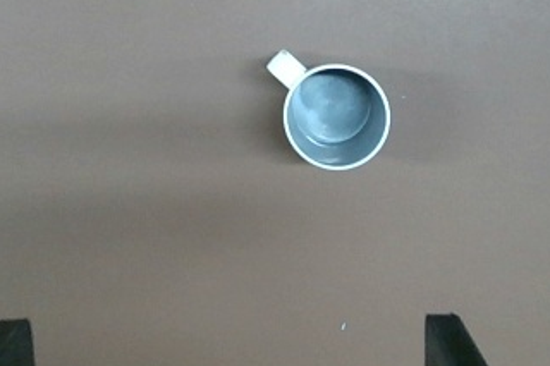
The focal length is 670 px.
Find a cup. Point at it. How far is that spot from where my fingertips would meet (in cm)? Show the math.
Where the fingertips would meet: at (232, 327), depth ≈ 16.4 cm
Cup: at (334, 107), depth ≈ 58.1 cm
Ahead = object depth - fingertip depth = 58.1 - 16.4 = 41.7 cm
Right of the fingertips ≈ 6.2 cm
Down from the fingertips ≈ -4.0 cm
Distance = √(ahead² + right² + down²) = √(41.7² + 6.2² + (-4.0)²) = 42.3 cm
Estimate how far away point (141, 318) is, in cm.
63.8
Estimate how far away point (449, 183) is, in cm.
61.1
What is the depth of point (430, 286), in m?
0.620
